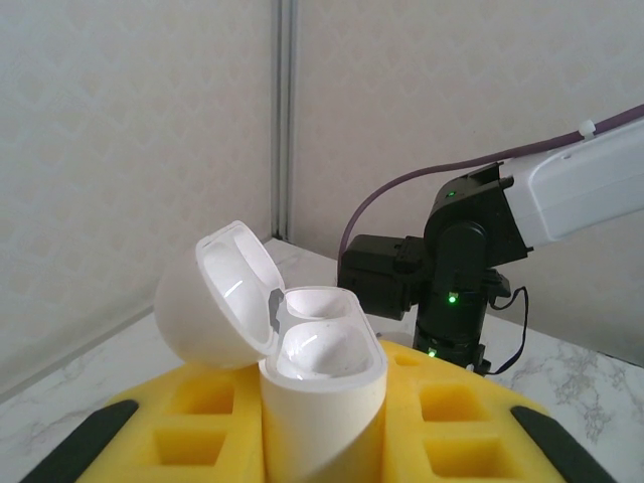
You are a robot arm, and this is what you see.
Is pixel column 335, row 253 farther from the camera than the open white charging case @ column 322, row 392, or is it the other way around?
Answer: pixel column 335, row 253
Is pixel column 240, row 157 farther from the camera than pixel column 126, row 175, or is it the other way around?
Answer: pixel column 240, row 157
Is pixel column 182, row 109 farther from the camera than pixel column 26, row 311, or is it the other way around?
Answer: pixel column 182, row 109
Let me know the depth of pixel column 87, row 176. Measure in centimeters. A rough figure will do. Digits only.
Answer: 49
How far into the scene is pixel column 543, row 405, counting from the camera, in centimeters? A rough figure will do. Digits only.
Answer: 50
